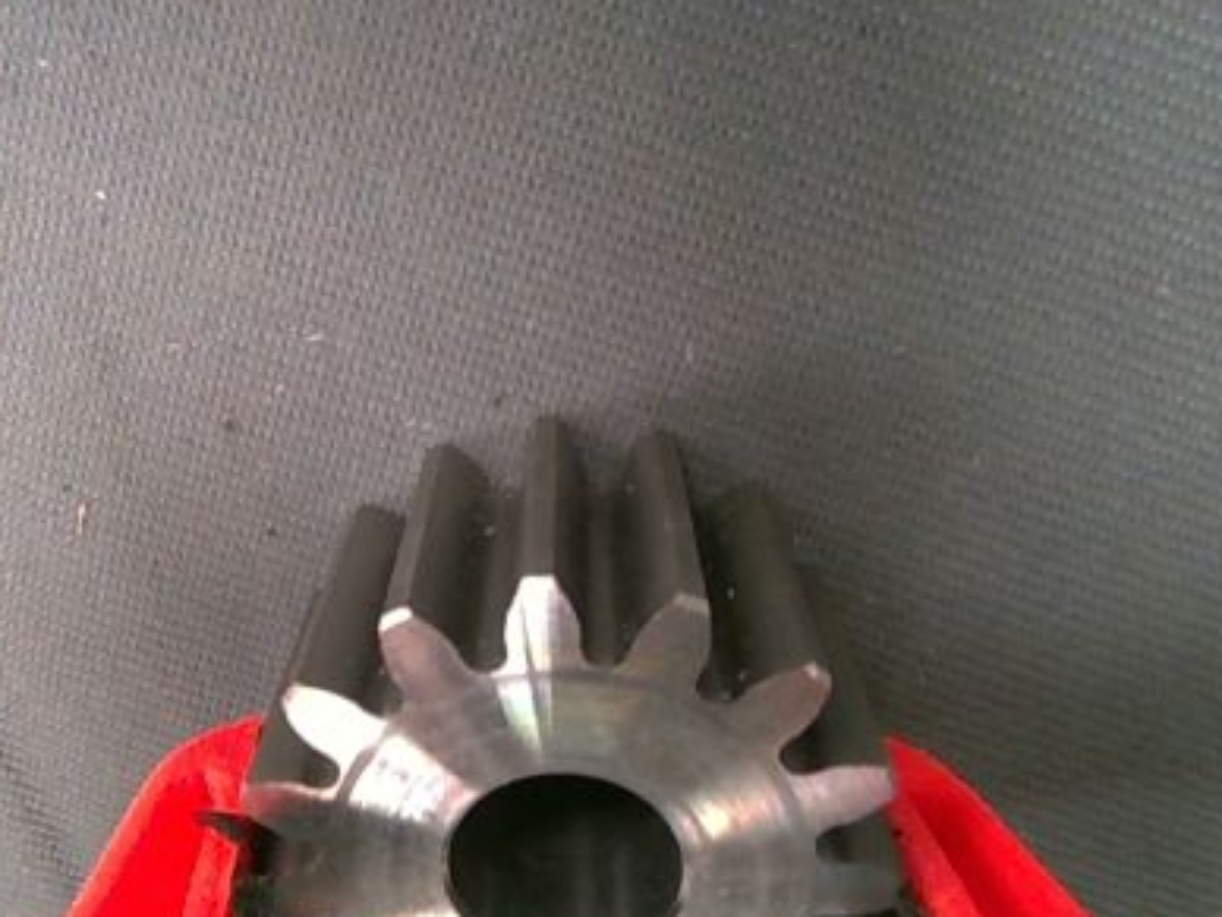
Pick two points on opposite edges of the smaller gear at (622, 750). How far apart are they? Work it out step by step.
Physical span ~ 3.6 cm
Edge pixels: (275, 848), (829, 692)
Span in the image = sqrt((829 - 275)**2 + (848 - 692)**2) = 576 px
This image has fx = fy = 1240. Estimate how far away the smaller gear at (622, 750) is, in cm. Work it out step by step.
Distance from the camera = focal length * physical span / span in the image = 1240 * 3.6 / 576 = 7.8 cm
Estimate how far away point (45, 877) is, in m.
0.121
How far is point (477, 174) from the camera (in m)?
0.088
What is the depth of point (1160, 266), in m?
0.086
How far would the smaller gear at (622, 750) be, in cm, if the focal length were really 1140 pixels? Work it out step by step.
Distance from the camera = focal length * physical span / span in the image = 1140 * 3.6 / 576 = 7.1 cm
